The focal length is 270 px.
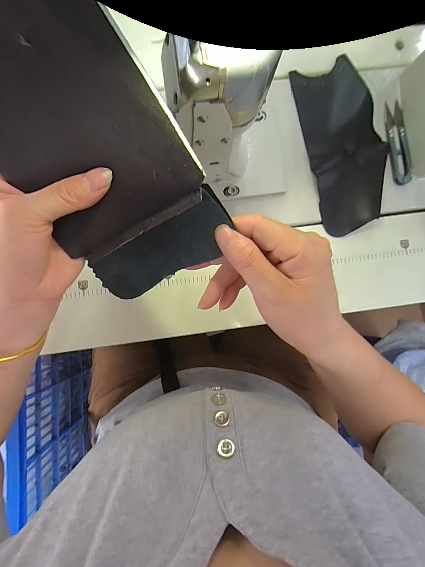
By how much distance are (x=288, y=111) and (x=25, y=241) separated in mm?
322

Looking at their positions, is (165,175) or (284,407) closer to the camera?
(165,175)

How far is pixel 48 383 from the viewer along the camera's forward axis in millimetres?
589

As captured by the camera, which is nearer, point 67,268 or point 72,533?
point 72,533

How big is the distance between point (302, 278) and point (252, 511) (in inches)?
5.57

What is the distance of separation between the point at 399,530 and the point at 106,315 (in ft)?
1.017

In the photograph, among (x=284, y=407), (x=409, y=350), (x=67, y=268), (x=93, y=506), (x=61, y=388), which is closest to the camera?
(x=93, y=506)

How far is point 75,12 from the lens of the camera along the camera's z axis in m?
0.140

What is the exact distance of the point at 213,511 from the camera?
0.164m

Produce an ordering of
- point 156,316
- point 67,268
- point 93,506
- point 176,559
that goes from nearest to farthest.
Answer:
point 176,559 < point 93,506 < point 67,268 < point 156,316

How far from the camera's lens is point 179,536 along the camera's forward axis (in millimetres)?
154

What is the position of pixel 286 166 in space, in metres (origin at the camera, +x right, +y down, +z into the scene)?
(0.089, -0.141, 0.328)

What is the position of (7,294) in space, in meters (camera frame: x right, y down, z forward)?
(-0.129, 0.007, 0.171)

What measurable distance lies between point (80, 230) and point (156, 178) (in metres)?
0.070

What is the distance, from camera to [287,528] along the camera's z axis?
151 millimetres

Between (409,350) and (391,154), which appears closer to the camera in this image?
(391,154)

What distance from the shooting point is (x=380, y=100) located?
1.109 feet

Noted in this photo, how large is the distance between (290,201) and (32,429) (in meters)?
0.609

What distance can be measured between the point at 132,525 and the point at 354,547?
122 mm

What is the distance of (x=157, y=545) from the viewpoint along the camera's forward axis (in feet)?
0.492

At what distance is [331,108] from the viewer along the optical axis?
0.318m

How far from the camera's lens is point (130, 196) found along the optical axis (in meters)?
0.183

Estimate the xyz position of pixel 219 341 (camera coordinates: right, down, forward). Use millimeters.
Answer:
(14, 114, 541)
